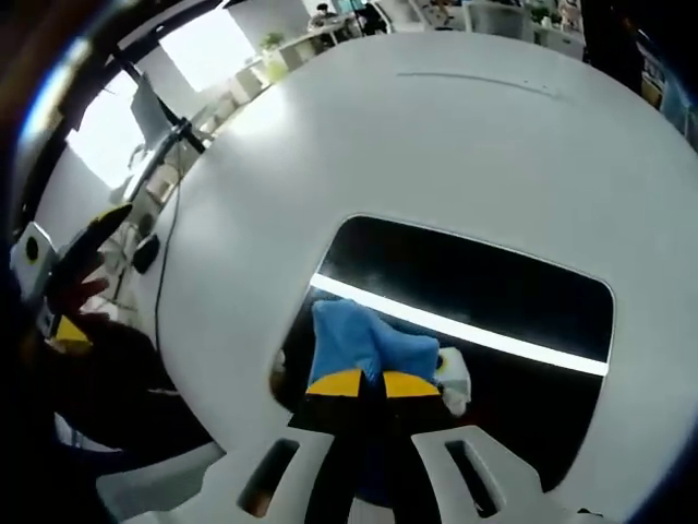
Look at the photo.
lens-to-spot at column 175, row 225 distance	32.9 cm
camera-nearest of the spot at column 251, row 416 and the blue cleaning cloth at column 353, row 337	the blue cleaning cloth at column 353, row 337
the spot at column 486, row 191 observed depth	16.4 cm
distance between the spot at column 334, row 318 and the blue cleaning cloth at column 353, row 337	1.7 cm
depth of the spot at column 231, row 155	35.2 cm
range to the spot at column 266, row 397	15.0 cm
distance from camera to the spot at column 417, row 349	11.2 cm
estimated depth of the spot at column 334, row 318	12.6 cm
